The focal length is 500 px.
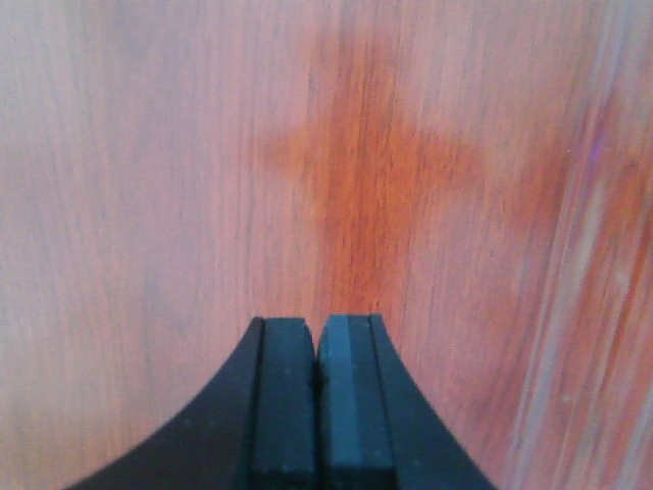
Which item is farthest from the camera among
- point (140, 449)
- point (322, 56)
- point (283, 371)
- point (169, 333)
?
point (169, 333)

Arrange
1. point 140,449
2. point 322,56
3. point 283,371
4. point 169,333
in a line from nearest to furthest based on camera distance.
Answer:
1. point 140,449
2. point 283,371
3. point 322,56
4. point 169,333

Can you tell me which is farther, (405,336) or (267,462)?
(405,336)

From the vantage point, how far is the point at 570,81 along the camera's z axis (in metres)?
0.217

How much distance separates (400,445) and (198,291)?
22.1 cm

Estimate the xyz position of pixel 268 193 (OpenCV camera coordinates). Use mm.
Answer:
(-24, -15, 254)

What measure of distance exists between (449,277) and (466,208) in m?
0.037

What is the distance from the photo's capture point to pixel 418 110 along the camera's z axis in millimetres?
230

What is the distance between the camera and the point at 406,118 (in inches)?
9.14

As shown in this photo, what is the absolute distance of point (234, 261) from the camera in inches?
10.61

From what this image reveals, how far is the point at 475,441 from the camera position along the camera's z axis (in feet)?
0.933

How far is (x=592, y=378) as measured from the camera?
0.863 feet

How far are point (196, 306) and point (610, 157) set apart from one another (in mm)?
219

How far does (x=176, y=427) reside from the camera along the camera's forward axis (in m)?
0.072

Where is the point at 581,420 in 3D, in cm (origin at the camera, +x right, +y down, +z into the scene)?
(14.1, 10.5, 27.1)

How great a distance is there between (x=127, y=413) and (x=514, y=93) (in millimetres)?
279

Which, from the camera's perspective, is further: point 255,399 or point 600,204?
point 600,204

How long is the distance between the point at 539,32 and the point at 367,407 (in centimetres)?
19.1

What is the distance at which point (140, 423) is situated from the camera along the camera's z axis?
1.015 ft

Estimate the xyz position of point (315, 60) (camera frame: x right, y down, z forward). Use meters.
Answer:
(0.000, -0.073, 0.228)

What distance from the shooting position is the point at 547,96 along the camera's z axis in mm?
220

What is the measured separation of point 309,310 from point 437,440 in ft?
0.667

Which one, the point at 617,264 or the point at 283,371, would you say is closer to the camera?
the point at 283,371
